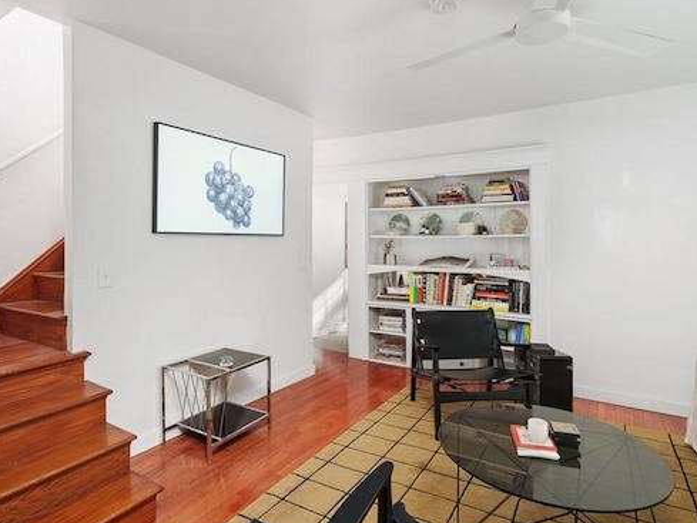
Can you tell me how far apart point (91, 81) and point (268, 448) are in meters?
2.37

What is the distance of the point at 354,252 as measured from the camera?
4545 millimetres

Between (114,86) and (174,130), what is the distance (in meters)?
0.41

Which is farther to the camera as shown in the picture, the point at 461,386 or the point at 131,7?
the point at 461,386

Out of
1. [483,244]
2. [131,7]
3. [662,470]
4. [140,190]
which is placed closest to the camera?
[662,470]

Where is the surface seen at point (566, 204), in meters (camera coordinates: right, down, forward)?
(1.84, -0.49, 3.57)

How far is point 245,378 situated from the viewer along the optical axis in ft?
10.8

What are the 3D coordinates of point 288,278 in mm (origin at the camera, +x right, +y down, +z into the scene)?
(-537, 149, 3720)

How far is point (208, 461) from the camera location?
2.44m

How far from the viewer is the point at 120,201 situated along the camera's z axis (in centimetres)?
241

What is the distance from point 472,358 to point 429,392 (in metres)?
0.53

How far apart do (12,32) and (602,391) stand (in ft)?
17.1

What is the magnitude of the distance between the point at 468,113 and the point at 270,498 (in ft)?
11.1

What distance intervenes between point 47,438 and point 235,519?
946 millimetres

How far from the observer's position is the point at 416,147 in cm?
430

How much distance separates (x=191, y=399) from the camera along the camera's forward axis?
290 cm

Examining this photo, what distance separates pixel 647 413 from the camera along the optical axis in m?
3.26

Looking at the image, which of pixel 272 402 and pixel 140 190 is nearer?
pixel 140 190

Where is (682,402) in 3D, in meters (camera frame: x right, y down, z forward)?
(2.48, 1.05, 3.22)

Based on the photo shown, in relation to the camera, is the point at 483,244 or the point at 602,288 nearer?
the point at 602,288

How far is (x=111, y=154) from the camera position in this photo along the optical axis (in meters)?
2.36

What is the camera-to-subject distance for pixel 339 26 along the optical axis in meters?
2.24

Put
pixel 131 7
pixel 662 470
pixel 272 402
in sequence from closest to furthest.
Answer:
pixel 662 470, pixel 131 7, pixel 272 402
